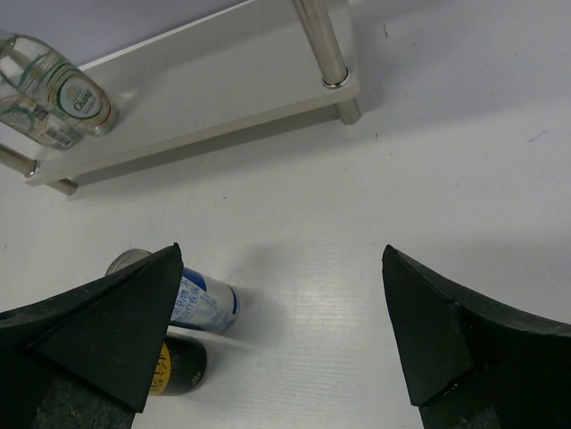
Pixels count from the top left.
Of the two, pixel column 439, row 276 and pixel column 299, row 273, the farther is pixel column 299, row 273.
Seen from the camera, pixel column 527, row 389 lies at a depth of six centimetres.
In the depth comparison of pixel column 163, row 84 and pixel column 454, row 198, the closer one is pixel column 454, row 198.
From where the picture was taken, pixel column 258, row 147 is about forty-five centimetres away.
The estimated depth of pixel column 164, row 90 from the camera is forty-six centimetres.
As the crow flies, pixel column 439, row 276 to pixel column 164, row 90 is forty-five centimetres.
